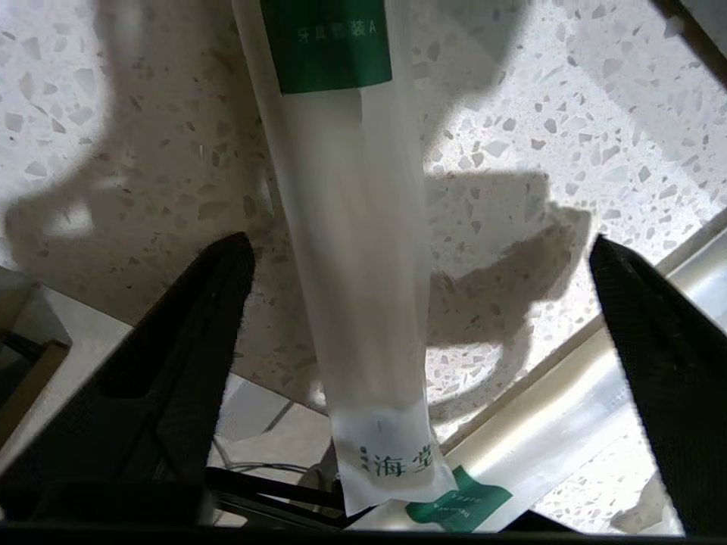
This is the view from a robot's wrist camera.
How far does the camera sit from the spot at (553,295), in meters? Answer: Approximately 0.143 meters
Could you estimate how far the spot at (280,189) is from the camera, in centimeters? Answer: Approximately 11.3 centimeters
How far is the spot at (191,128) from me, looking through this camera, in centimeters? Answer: Approximately 11.1 centimeters
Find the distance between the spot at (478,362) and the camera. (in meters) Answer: Approximately 0.153 meters
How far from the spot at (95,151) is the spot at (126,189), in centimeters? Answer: Approximately 1.0 centimeters
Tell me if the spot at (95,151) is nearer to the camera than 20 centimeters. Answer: Yes
